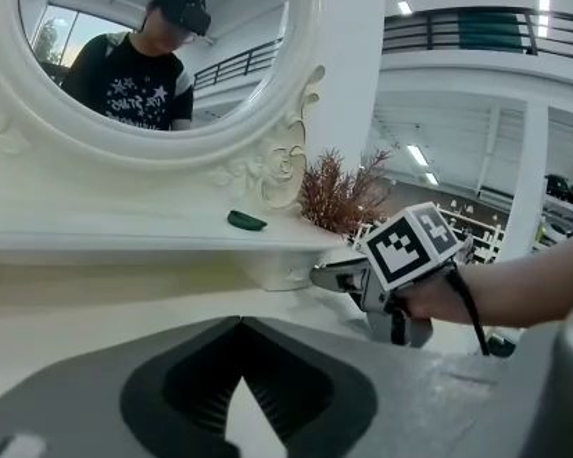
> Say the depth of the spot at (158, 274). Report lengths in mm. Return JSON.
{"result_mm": 243}
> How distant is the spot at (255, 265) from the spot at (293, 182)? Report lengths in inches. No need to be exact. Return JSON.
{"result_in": 7}
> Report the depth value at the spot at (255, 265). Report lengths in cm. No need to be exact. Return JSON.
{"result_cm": 32}
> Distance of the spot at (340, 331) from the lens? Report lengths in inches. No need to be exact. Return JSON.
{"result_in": 11}
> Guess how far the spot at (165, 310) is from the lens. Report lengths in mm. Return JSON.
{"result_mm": 195}
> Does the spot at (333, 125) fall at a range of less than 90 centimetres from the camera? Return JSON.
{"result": true}
